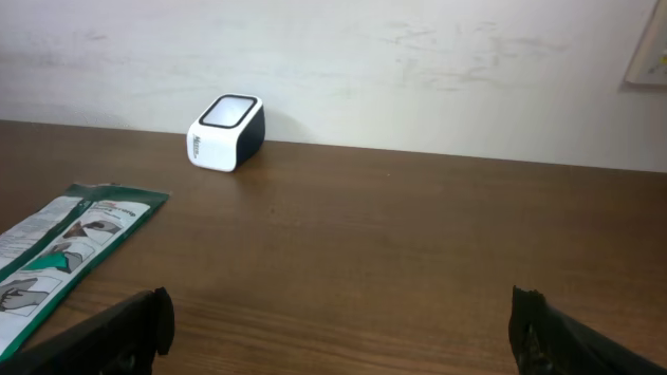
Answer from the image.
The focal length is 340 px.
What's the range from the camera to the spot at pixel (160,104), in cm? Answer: 65.6 cm
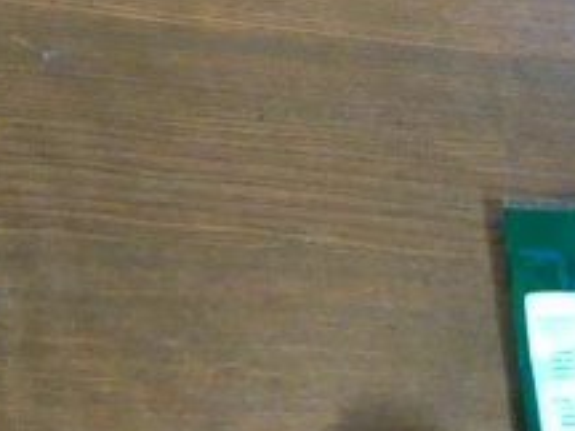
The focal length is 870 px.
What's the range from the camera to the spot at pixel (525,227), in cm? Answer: 41.3 cm
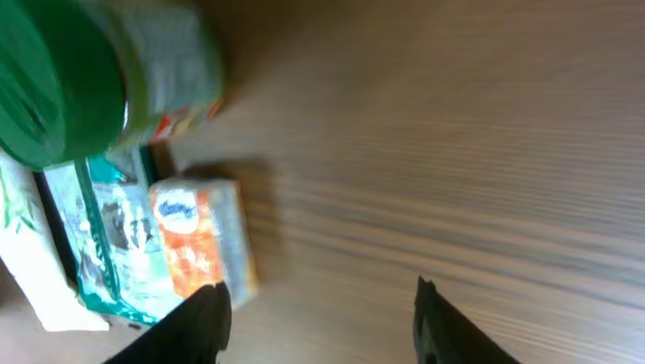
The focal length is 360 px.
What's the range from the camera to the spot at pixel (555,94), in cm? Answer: 12.7 cm
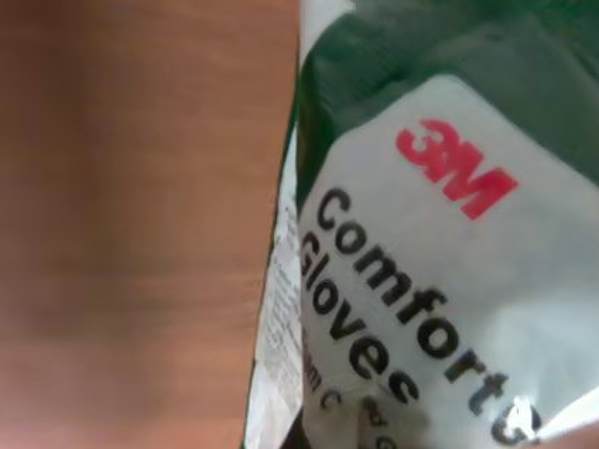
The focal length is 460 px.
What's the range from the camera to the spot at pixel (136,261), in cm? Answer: 26.8 cm
